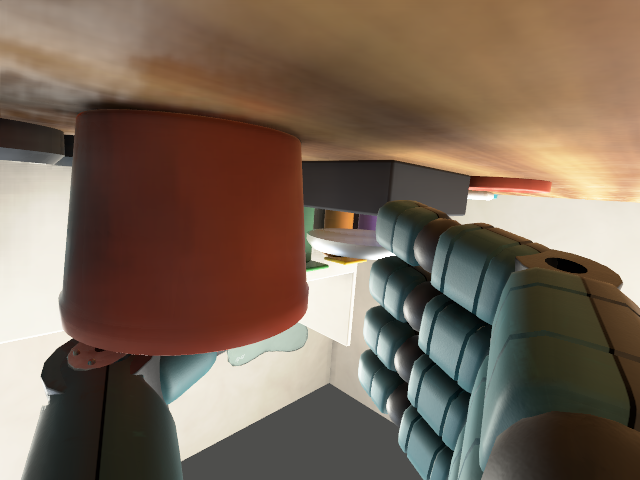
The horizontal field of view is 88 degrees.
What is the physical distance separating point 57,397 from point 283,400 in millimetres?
3048

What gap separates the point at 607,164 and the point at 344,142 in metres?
0.113

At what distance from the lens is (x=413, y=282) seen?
0.464 ft

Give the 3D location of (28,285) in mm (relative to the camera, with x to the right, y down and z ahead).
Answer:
(-189, 30, 216)

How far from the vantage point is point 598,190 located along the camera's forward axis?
0.352m

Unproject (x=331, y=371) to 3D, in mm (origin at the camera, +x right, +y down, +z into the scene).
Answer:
(111, 1271, 3212)

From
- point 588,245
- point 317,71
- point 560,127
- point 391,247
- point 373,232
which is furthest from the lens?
point 588,245

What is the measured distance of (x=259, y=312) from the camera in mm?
102

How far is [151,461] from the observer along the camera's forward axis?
0.078m

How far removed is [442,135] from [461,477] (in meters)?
0.089

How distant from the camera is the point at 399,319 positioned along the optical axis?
0.147 meters

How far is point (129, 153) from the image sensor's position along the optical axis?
87 millimetres

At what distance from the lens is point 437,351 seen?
0.123 metres

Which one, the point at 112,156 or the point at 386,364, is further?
the point at 386,364

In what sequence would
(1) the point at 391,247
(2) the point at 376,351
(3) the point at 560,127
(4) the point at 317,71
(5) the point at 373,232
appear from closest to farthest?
(4) the point at 317,71 < (3) the point at 560,127 < (1) the point at 391,247 < (2) the point at 376,351 < (5) the point at 373,232

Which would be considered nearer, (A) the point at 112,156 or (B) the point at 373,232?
(A) the point at 112,156

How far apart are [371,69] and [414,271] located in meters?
0.110

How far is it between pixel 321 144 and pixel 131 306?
9.3 centimetres

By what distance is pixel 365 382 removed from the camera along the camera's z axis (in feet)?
0.585

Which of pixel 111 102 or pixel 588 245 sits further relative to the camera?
pixel 588 245

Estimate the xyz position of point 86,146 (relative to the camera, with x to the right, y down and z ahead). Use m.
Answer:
(-0.065, -0.026, 0.092)

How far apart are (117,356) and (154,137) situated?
0.220 feet

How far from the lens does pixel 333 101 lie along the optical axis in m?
0.071
